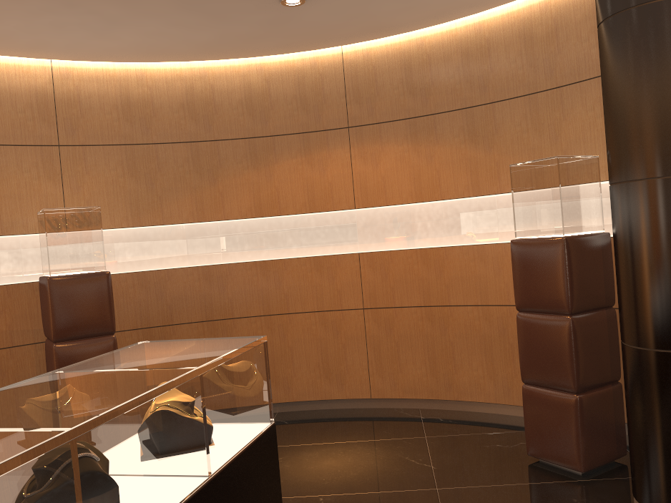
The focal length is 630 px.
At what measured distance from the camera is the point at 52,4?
4.22 m

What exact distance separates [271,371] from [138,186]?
6.88 ft

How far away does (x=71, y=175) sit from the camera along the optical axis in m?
5.54

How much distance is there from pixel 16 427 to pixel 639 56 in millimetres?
3018

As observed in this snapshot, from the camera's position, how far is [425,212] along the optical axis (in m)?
5.56

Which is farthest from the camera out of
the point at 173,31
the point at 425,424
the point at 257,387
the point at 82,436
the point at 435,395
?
the point at 435,395

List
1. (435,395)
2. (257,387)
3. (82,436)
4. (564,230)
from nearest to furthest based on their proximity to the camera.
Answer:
(82,436), (257,387), (564,230), (435,395)

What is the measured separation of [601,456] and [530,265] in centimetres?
128

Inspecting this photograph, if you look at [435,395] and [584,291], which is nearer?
[584,291]

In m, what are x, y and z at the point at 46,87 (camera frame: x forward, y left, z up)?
(5.45, 2.47, 1.40)

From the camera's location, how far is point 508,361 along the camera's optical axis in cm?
523

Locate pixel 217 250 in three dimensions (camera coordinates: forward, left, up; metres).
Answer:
(5.92, 1.10, 0.01)

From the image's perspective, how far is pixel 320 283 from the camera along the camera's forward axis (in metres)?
5.90

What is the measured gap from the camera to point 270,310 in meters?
5.95

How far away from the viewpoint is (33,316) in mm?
5354

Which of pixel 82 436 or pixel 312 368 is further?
pixel 312 368

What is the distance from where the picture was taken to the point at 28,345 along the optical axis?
210 inches

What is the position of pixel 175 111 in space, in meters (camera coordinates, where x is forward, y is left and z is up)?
(5.84, 1.47, 1.29)

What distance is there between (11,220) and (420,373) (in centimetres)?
371

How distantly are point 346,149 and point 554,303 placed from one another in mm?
2558

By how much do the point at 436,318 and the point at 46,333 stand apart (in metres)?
3.16

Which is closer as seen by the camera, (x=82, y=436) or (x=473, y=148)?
(x=82, y=436)

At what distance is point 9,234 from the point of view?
5.26 meters
